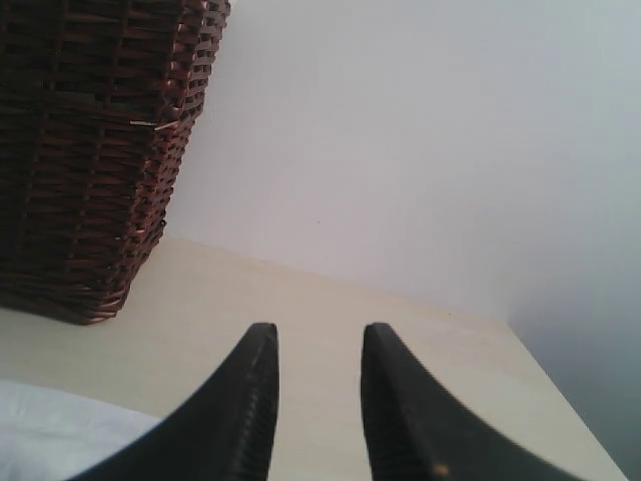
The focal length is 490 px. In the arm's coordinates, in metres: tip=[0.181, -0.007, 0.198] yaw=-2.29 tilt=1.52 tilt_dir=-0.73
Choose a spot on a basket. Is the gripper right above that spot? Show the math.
Basket: pixel (103, 77)
Where the gripper would land: below the image
Offset right in the image: about -0.164 m
Offset up in the image: about 0.301 m
Image right, in the arm's axes = (cos(yaw), sin(yaw)) = (cos(-2.29), sin(-2.29)) = (-0.659, -0.752)
Image up, in the arm's axes = (-sin(yaw), cos(yaw)) = (0.752, -0.659)
Move = offset right * image right + offset up * image up = -0.164 * (-0.659, -0.752) + 0.301 * (0.752, -0.659) = (0.334, -0.075) m
New position = tip + move = (0.181, -0.007) + (0.334, -0.075) = (0.515, -0.082) m
Length of the move = sqrt(0.334^2 + (-0.075)^2) = 0.342 m
Lined up (within 0.02 m)? 0.342 >= 0.02, so no
